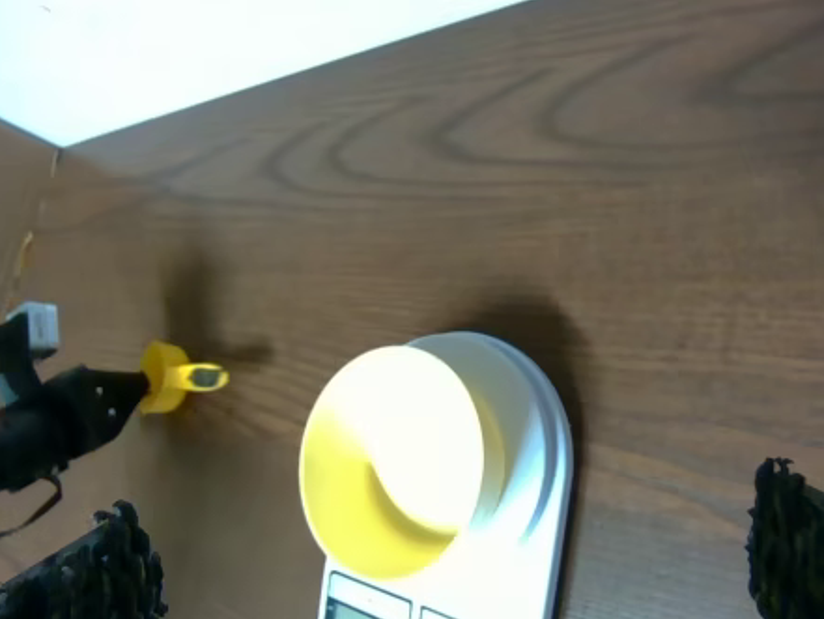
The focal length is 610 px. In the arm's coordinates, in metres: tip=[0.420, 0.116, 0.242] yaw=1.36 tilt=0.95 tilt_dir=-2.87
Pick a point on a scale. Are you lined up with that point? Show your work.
Scale: at (458, 618)
Where the gripper would land if lowered vertically: (720, 567)
Gap right in the picture ~ -0.136 m
Gap up in the picture ~ -0.026 m
Picture right, in the arm's axes = (cos(yaw), sin(yaw)) = (cos(1.36), sin(1.36)) = (0.209, 0.978)
Picture up, in the arm's axes = (-sin(yaw), cos(yaw)) = (-0.978, 0.209)
Move = gap right * picture right + gap up * picture up = -0.136 * (0.209, 0.978) + (-0.026) * (-0.978, 0.209) = (-0.003, -0.138) m
New position = tip + move = (0.420, 0.116) + (-0.003, -0.138) = (0.417, -0.022) m
Length of the move = sqrt((-0.003)**2 + (-0.138)**2) = 0.138 m
Lined up (within 0.02 m)? 0.138 >= 0.02, so no
